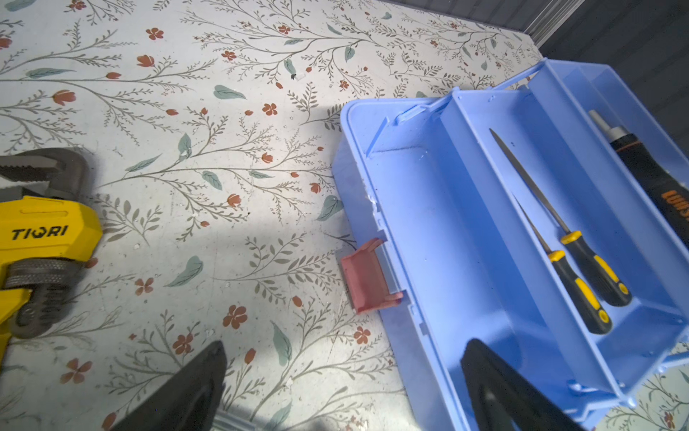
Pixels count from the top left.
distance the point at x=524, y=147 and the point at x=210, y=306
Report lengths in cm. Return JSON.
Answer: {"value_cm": 32.6}
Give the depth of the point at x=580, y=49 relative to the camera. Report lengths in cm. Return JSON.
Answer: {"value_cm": 53.1}
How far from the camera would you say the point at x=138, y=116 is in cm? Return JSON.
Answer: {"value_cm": 22.2}
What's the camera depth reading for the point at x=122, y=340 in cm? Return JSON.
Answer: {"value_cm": 16.3}
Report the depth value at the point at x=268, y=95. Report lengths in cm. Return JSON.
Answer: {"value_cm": 27.5}
